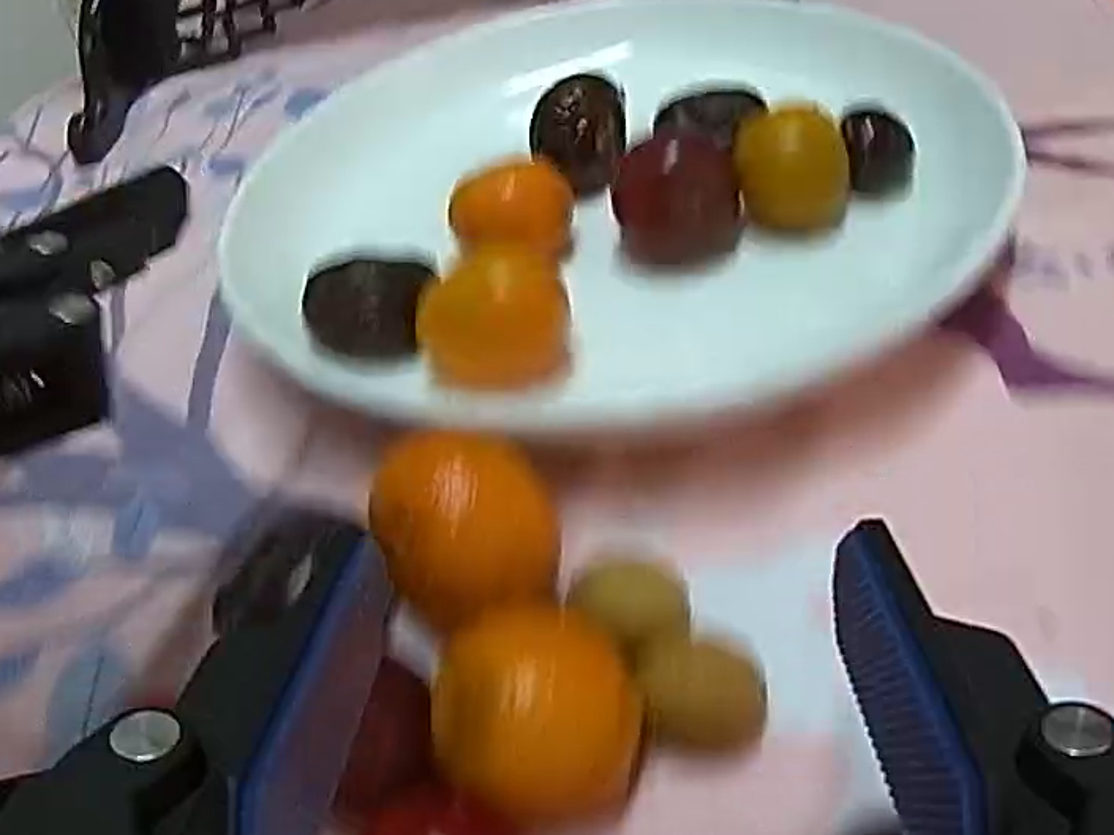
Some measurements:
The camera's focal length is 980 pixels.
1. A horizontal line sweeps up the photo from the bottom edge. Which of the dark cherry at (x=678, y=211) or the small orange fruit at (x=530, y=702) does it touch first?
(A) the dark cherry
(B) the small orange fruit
(B)
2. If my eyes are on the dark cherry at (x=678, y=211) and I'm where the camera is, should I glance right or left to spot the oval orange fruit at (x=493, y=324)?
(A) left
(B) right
(A)
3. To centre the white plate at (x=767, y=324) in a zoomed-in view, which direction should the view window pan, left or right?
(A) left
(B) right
(B)
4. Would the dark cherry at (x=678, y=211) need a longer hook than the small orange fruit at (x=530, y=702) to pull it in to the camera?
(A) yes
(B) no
(A)
